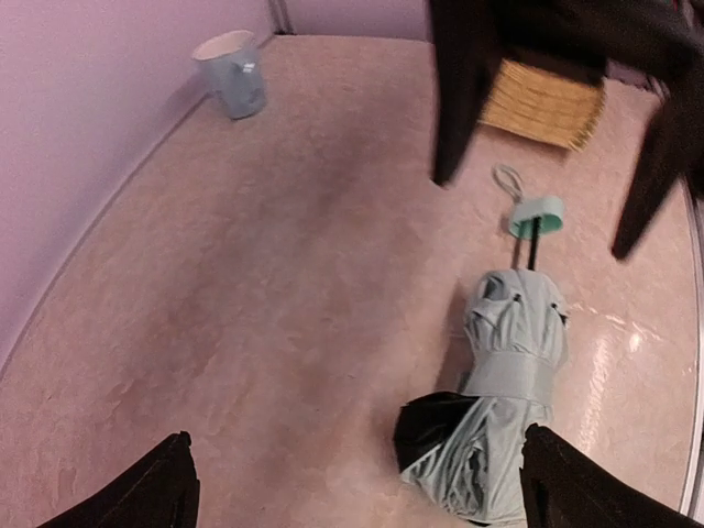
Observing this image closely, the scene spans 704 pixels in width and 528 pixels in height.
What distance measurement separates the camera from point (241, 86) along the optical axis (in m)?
0.465

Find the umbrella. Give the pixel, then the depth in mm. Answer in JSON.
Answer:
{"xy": [501, 418], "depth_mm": 204}

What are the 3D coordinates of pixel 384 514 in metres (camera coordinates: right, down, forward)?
(0.022, 0.177, 0.237)

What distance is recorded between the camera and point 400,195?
39.6 cm

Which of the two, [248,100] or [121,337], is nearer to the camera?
[121,337]

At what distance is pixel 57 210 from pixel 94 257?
0.319ft

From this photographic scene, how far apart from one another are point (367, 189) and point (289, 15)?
602 mm

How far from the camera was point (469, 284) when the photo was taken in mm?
329

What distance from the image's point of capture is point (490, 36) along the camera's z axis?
124mm

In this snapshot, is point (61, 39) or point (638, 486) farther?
point (61, 39)

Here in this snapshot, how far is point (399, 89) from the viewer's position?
50.7cm

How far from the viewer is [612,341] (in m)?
0.277

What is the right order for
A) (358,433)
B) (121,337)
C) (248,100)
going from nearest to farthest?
(358,433)
(121,337)
(248,100)

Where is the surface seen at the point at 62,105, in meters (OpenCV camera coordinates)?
(-0.381, -0.209, 0.378)

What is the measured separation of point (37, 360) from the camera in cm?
34.6

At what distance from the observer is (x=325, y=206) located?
0.400m

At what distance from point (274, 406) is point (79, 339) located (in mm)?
250

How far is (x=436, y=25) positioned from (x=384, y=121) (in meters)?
0.362
